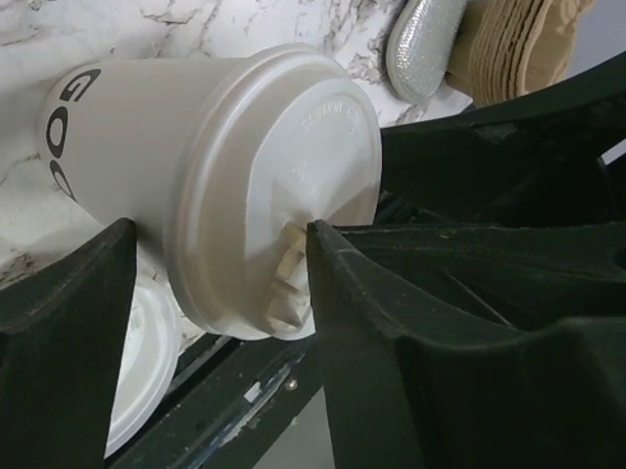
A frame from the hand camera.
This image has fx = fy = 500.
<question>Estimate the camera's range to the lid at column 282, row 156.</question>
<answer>Roughly 13.5 centimeters from the viewpoint.</answer>
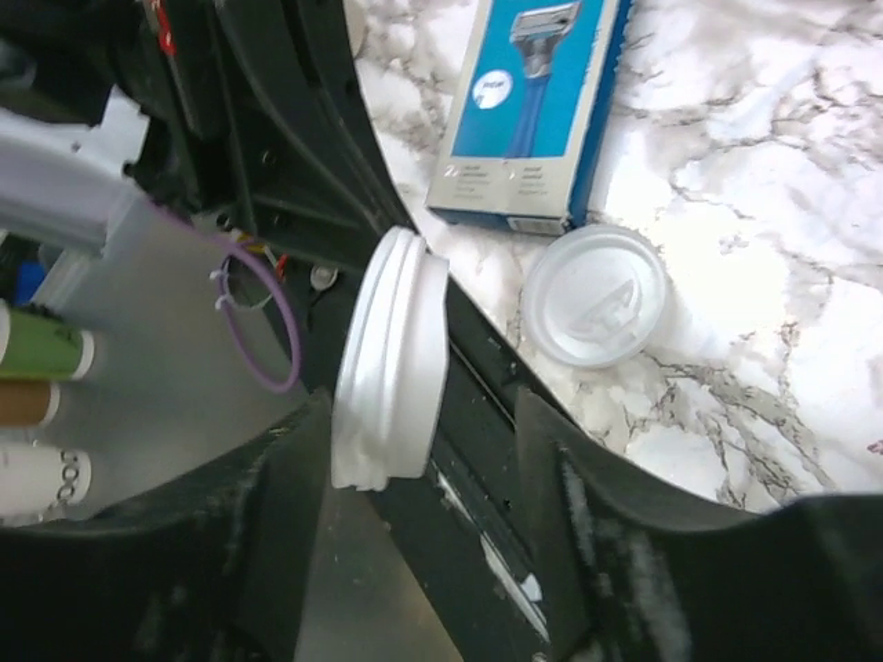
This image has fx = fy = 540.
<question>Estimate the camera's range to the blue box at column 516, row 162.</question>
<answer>Roughly 37.1 centimeters from the viewpoint.</answer>
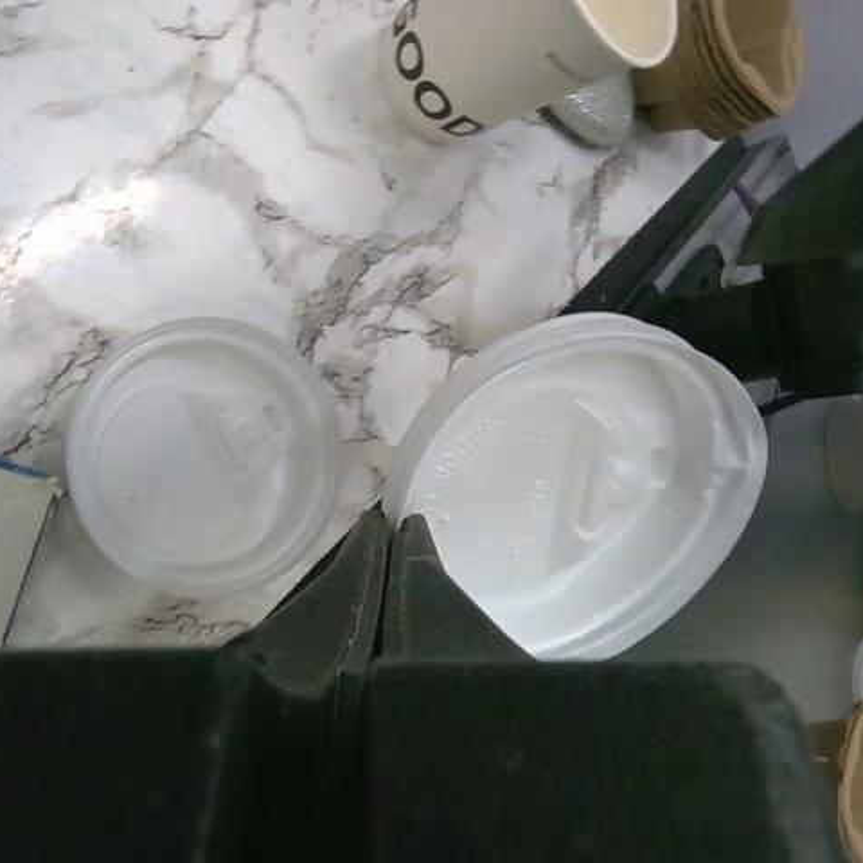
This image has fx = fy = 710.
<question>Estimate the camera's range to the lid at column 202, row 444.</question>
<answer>Roughly 24.1 centimeters from the viewpoint.</answer>
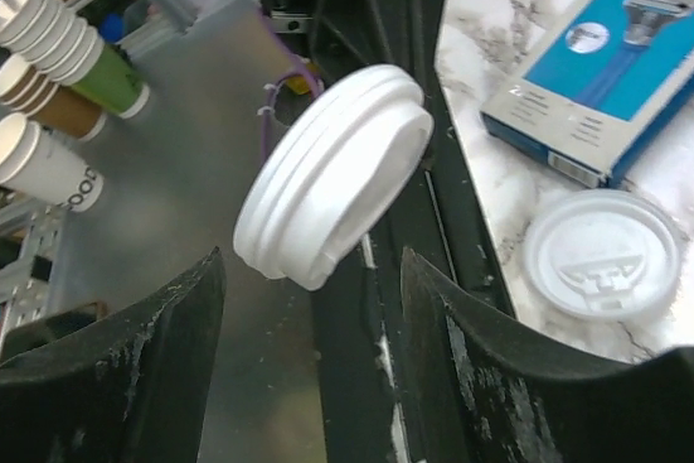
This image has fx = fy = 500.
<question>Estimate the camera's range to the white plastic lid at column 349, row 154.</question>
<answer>Roughly 15.0 centimeters from the viewpoint.</answer>
